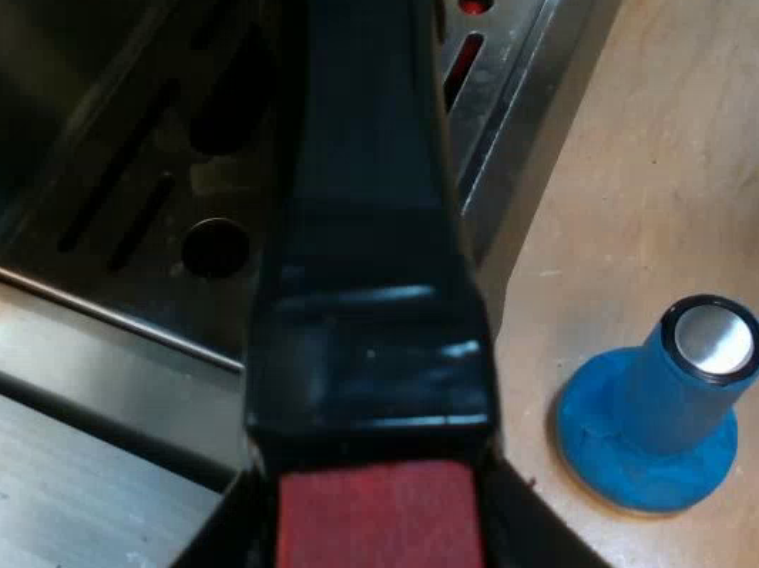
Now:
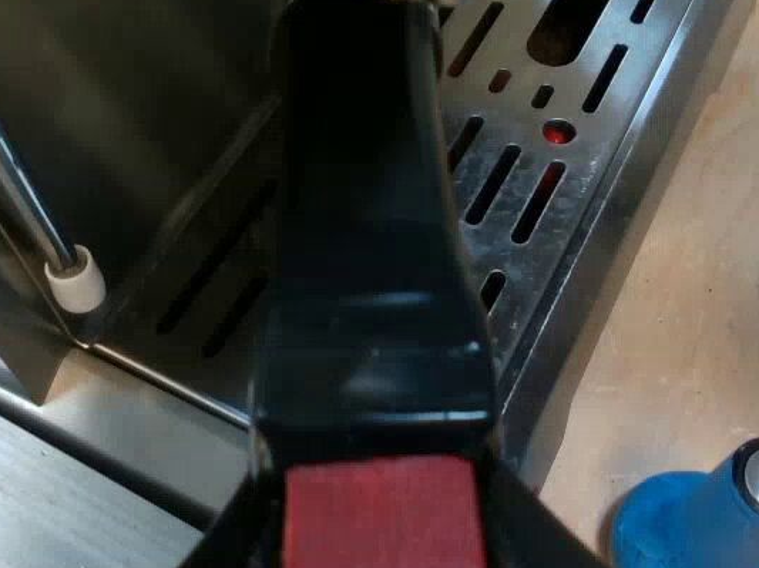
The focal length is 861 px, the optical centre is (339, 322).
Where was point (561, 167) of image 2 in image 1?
[479, 38]
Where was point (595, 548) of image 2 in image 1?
[543, 434]
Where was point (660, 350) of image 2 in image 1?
[603, 229]
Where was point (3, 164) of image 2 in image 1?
out of view
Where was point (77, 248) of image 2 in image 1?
out of view
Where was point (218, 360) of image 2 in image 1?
[126, 273]
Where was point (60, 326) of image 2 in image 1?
out of view
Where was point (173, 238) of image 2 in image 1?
[71, 151]
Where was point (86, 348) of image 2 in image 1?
out of view
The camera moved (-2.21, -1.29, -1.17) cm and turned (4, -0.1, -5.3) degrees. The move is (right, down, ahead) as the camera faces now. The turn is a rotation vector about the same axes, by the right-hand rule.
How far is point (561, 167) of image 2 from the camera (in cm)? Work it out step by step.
Same point in image 1: (479, 38)
Lens distortion: small
With the camera's turn undone = (479, 38) rotated by (-4, 0.1, 5.3) degrees = (500, 117)
Parallax in x = 500 - 561 = -61 px
Pixels from centre = 500 - 339 = 161 px
Depth = (focal length * move right - pixels from centre * move ahead) / parallax = (861 * (-2.21) - 161 * (-1.17)) / (-61) = (-1902.81 - (-188.37)) / (-61) = -1714.44 / (-61) = 28.1 cm
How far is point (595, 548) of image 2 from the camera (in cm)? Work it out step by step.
Same point in image 1: (543, 434)
Lens distortion: small
With the camera's turn undone = (543, 434) rotated by (-4, 0.1, 5.3) degrees = (533, 515)
Parallax in x = 533 - 595 = -62 px
Pixels from centre = 533 - 339 = 194 px
Depth = (focal length * move right - pixels from centre * move ahead) / parallax = (861 * (-2.21) - 194 * (-1.17)) / (-62) = (-1902.81 - (-226.98)) / (-62) = -1675.83 / (-62) = 27.0 cm
